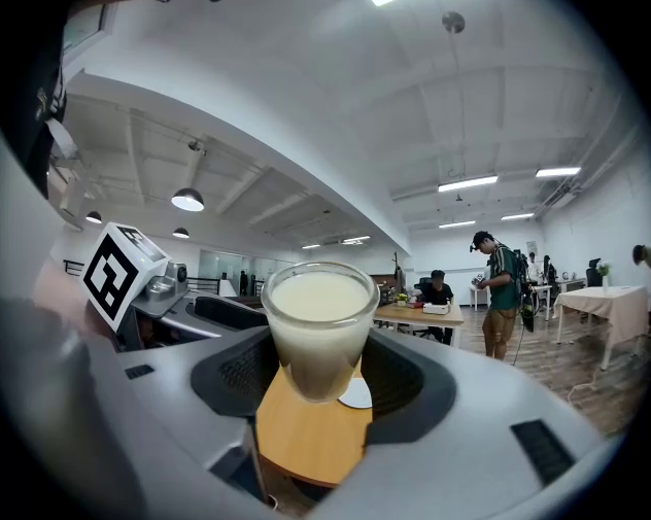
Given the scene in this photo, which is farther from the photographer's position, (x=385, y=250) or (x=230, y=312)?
(x=385, y=250)

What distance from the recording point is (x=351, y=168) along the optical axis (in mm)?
2203

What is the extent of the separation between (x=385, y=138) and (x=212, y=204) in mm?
5518

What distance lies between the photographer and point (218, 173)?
118.29 inches

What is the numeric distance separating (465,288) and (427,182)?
13.566 feet

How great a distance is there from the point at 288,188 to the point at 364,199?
90.28 inches

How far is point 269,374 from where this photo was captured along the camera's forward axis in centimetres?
8.1

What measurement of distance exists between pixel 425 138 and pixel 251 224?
6.68 metres

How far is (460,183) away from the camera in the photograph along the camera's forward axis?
2.16m

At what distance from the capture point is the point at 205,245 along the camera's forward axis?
5365 mm

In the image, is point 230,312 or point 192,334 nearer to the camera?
point 192,334

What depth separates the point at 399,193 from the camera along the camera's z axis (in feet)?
13.13

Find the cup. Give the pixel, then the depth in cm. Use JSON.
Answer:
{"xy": [318, 325], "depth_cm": 5.8}

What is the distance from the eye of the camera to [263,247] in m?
7.34

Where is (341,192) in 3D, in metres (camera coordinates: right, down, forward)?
(0.201, -0.850, 1.844)

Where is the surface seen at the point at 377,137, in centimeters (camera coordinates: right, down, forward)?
(95.7, -222.6, 231.4)

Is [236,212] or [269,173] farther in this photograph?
[236,212]

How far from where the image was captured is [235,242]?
6.36m
